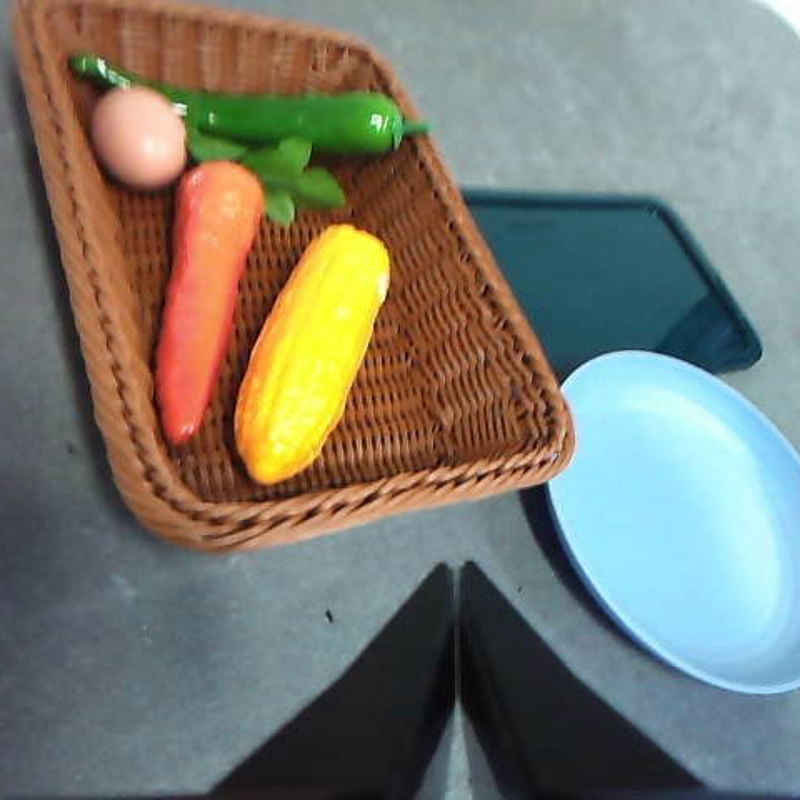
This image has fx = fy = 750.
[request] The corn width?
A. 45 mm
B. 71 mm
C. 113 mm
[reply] A. 45 mm
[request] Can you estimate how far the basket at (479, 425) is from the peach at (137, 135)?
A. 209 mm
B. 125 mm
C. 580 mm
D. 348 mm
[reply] A. 209 mm
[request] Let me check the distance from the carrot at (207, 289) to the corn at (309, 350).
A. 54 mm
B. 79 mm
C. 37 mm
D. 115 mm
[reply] A. 54 mm
